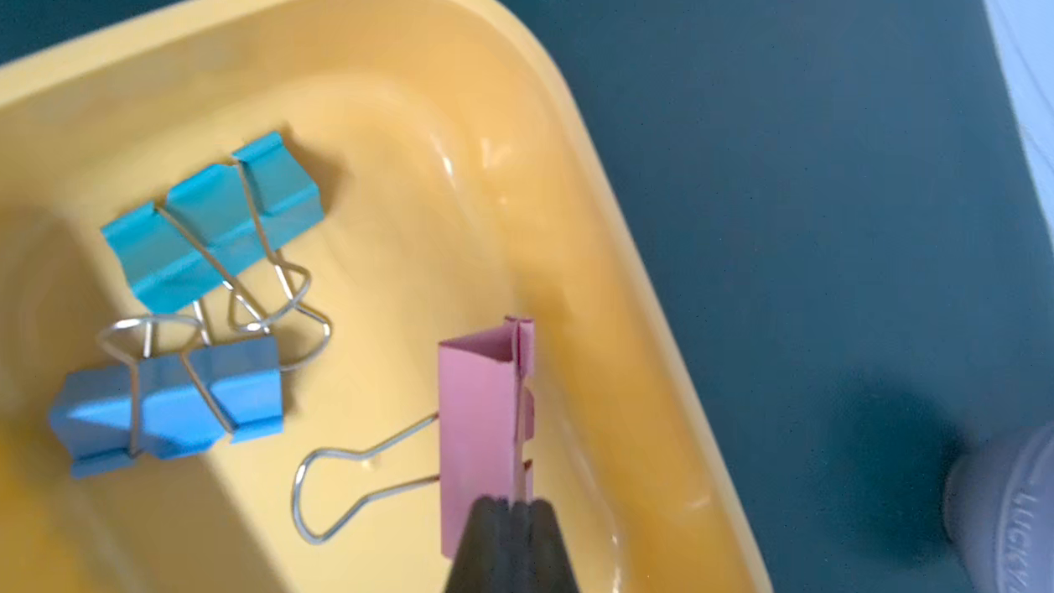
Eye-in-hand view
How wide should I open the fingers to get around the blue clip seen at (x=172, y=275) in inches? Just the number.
1.1
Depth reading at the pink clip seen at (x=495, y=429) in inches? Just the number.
4.2
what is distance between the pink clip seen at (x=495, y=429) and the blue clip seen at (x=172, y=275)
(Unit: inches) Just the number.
3.9
